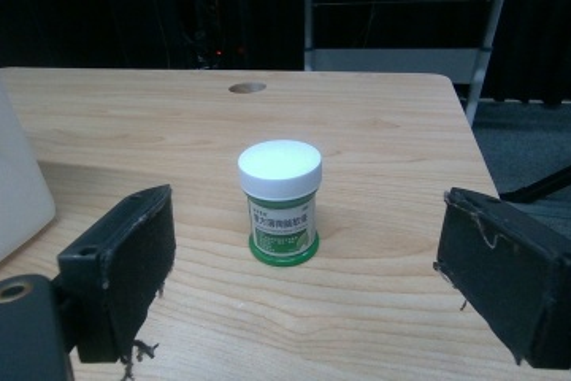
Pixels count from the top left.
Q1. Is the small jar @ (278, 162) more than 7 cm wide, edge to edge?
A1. no

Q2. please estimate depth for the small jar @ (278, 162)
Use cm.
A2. The small jar @ (278, 162) sits about 16.5 cm away.

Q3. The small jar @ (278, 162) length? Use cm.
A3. Maybe 6.6 cm.

